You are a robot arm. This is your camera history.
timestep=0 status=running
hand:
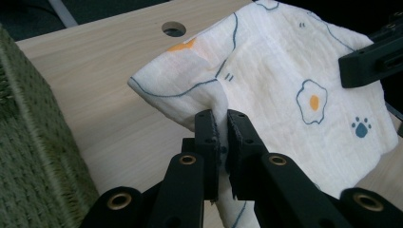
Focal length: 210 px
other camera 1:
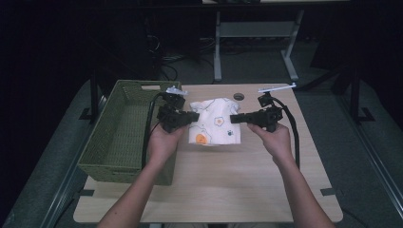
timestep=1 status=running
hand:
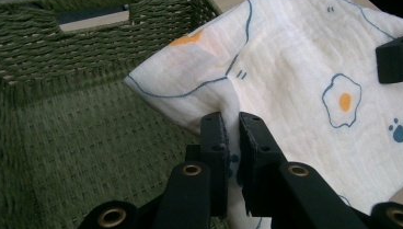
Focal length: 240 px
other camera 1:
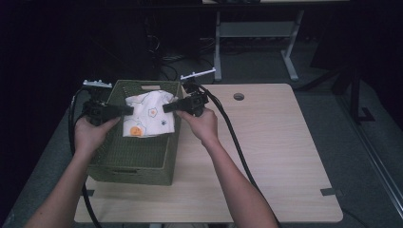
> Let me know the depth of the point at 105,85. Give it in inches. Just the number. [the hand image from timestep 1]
13.0
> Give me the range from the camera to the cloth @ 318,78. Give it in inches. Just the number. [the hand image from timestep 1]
4.5
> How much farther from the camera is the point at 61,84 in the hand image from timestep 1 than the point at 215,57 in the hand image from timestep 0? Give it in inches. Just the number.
8.5
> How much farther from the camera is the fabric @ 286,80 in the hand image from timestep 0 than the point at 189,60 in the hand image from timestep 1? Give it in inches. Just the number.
0.9
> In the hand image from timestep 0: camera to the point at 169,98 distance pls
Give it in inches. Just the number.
3.7
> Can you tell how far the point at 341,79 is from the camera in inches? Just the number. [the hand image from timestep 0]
5.5
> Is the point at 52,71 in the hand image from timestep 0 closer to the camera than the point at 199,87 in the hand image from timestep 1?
No.
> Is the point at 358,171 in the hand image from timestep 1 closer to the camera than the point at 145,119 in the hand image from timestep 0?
Yes.
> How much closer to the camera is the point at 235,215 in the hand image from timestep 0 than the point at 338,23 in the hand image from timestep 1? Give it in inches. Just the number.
1.6
